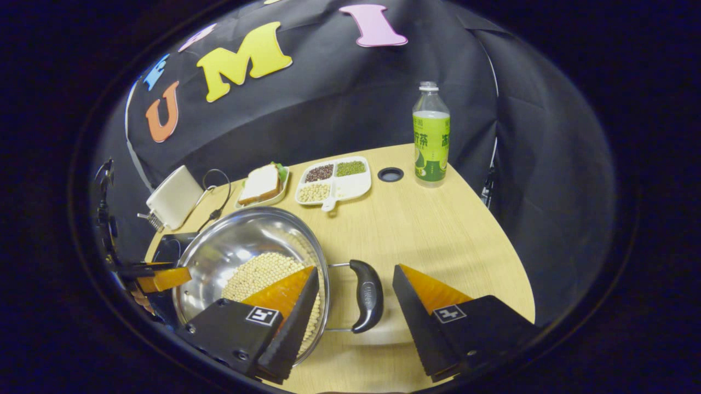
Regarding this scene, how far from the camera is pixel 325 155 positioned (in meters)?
0.60

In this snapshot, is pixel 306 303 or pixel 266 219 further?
pixel 266 219

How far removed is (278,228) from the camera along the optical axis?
22.6 cm

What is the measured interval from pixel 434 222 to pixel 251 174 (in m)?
0.47

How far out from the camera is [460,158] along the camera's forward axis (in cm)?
56.8

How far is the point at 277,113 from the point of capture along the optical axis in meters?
0.47

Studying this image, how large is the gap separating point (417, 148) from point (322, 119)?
373 mm

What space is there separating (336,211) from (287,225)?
10.9cm

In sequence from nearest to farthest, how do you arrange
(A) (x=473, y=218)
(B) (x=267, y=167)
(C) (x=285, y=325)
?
(C) (x=285, y=325) < (A) (x=473, y=218) < (B) (x=267, y=167)

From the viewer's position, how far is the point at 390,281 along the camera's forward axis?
190mm

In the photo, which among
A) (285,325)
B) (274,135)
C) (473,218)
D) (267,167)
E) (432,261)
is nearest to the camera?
(285,325)

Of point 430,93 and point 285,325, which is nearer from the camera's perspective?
point 285,325

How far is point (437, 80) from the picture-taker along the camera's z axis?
39.3 centimetres

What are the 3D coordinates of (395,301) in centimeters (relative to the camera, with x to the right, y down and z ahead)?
(5.1, 13.1, 16.7)

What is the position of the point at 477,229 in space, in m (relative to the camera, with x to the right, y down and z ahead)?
(0.184, 0.047, 0.206)

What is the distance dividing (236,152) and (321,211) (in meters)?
0.50

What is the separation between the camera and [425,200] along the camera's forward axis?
27.7 centimetres

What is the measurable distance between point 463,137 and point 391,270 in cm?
59.2

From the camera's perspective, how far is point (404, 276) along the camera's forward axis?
11.8cm

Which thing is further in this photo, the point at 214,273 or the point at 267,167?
the point at 267,167

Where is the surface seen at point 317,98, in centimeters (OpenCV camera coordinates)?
(-10.5, -36.4, 45.8)

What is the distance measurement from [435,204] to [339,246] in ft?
0.56

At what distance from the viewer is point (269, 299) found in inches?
3.34
